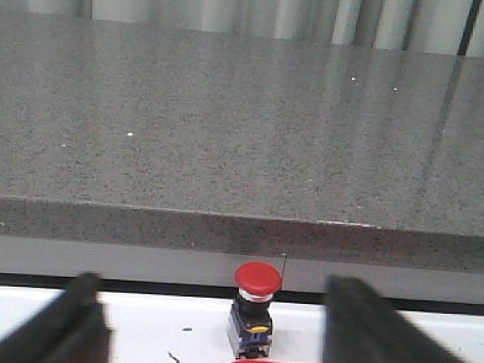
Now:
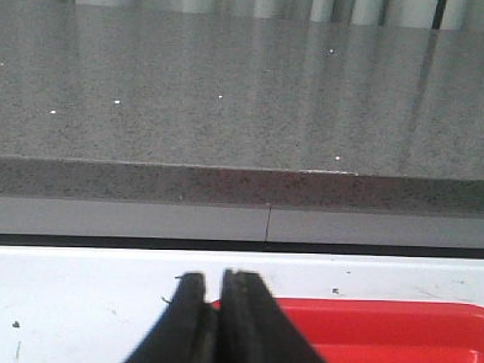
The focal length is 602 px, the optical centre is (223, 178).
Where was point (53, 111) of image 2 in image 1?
[63, 144]
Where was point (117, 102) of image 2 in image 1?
[130, 135]
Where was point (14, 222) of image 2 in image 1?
[18, 262]
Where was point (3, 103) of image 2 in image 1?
[12, 134]
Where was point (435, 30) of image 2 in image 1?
[460, 57]
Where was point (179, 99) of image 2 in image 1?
[194, 132]
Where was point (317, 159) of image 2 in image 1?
[337, 208]
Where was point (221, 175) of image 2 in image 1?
[235, 223]
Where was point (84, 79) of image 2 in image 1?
[97, 106]
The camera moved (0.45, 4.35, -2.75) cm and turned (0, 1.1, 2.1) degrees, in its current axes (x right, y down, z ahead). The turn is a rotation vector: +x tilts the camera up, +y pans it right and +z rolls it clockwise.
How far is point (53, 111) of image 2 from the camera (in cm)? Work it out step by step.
Same point in image 1: (63, 144)
Lens distortion: small
With the camera's turn undone = (63, 144) rotated by (0, -1.1, -2.1) degrees = (49, 150)
Shift in y = 150 − 111 = 39 px
Pixels from centre = 150 − 178 = -28 px
Depth = (focal length × move down − pixels from centre × move ahead) / shift = (602 × 4.35 − (-28) × (-2.75)) / 39 = (2618.7 − 77) / 39 = 2541.7 / 39 = 65.2 cm
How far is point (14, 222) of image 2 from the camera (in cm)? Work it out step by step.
Same point in image 1: (18, 262)
Lens distortion: small
With the camera's turn undone = (18, 262) rotated by (0, -1.1, -2.1) degrees = (8, 270)
Shift in y = 270 − 222 = 48 px
Pixels from centre = 270 − 178 = 92 px
Depth = (focal length × move down − pixels from centre × move ahead) / shift = (602 × 4.35 − 92 × (-2.75)) / 48 = (2618.7 − (-253)) / 48 = 2871.7 / 48 = 59.8 cm
